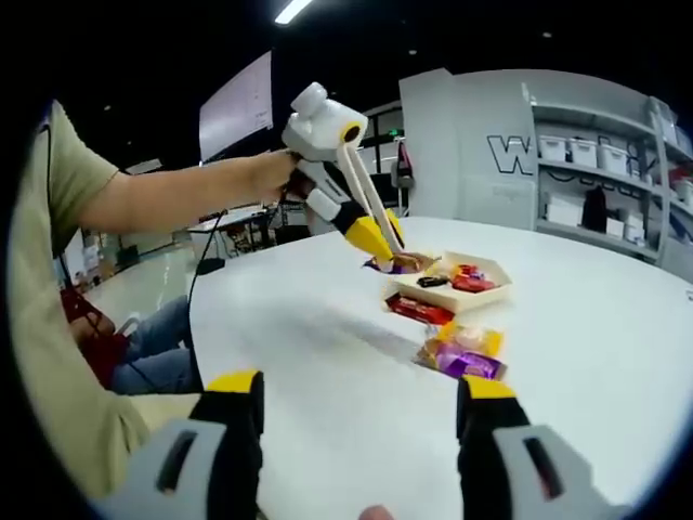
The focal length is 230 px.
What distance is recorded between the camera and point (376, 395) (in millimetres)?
176

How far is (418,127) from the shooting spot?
2340mm

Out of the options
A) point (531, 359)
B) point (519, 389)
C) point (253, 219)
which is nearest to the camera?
point (519, 389)

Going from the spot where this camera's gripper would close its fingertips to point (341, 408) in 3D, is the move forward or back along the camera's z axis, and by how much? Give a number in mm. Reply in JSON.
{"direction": "forward", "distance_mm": 37}

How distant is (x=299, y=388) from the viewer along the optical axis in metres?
0.188

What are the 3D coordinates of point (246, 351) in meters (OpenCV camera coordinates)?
(-0.133, 0.095, 0.239)

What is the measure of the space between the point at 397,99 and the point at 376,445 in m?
4.094

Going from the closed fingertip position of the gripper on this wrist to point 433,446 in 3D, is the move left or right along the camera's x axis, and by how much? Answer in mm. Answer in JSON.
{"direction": "right", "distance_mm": 43}

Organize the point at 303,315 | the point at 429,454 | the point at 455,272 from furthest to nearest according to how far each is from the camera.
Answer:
the point at 455,272 > the point at 303,315 > the point at 429,454

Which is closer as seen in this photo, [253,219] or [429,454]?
[429,454]

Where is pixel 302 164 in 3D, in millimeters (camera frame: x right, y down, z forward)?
(-52, -105, 197)

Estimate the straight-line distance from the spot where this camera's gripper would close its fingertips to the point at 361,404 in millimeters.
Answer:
68

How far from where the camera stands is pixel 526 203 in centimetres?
89.9

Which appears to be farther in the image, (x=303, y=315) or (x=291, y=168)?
(x=303, y=315)

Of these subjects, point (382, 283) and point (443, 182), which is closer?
point (382, 283)

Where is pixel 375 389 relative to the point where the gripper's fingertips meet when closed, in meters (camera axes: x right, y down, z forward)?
(0.005, 0.048, 0.056)

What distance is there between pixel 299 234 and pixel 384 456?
104.33 inches

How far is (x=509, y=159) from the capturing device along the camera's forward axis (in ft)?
6.193

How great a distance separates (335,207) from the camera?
0.198m

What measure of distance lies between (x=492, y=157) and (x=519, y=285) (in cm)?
246.9

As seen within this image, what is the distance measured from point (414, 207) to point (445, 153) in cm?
81.2

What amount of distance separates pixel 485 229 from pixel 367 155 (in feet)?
11.329

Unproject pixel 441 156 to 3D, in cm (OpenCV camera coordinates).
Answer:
(100.4, -138.7, 232.1)

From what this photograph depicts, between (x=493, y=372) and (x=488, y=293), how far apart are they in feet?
0.436

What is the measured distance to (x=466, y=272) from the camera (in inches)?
15.43

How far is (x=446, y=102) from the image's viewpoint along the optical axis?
2018 mm

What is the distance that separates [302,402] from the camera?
17.2cm
